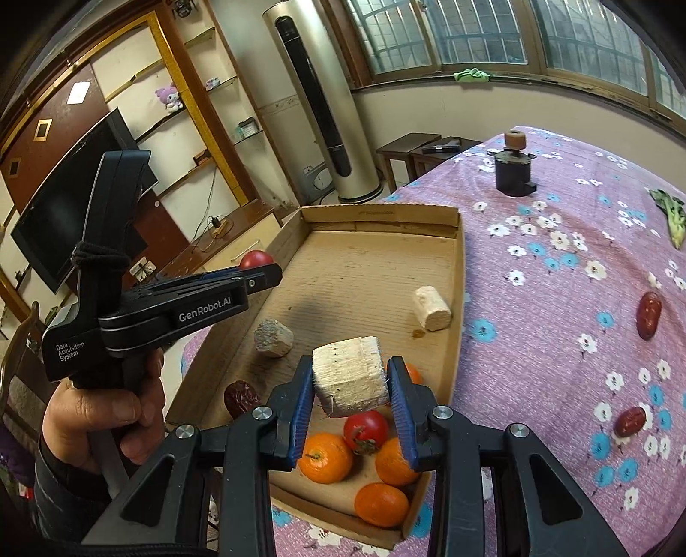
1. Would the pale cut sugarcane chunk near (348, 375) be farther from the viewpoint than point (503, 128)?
nope
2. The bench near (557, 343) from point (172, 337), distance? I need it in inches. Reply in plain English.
In the real scene, the bench near (557, 343) and point (172, 337) are separated by 10 in, point to point.
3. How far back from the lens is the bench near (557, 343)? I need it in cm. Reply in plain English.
The camera sees the bench near (557, 343) at a depth of 17 cm.
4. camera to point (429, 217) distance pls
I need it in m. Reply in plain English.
Point (429, 217) is at a depth of 0.28 m.
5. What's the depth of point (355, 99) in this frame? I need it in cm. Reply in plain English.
Seen from the camera, point (355, 99) lies at a depth of 166 cm.
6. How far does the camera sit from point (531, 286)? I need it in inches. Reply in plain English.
Along the camera's viewing axis, point (531, 286) is 8 in out.
